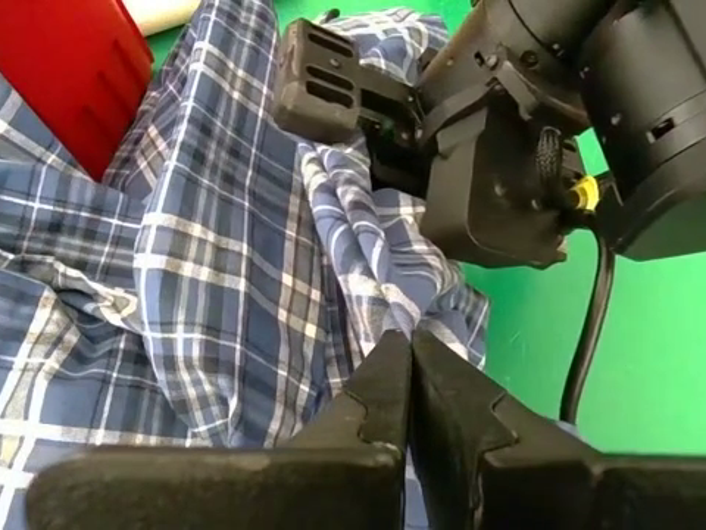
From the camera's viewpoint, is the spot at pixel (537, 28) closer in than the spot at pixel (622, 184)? No.
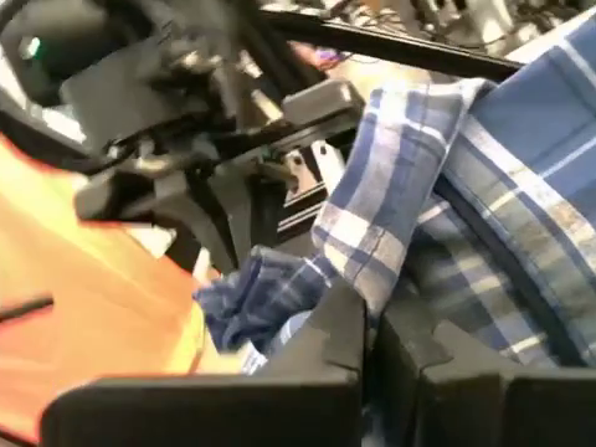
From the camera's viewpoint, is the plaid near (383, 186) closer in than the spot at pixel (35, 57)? Yes.
